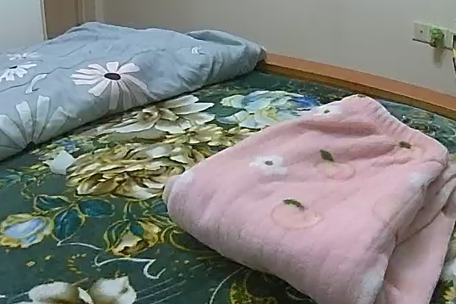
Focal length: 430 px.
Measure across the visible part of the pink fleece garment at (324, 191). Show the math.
True size ≈ 23.8 cm
Edges: (237, 144), (447, 259)
Size in the image = √((447 - 237)² + (259 - 144)²) = 239 px
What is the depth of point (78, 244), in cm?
43.0
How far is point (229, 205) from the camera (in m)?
0.367
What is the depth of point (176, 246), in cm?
42.7
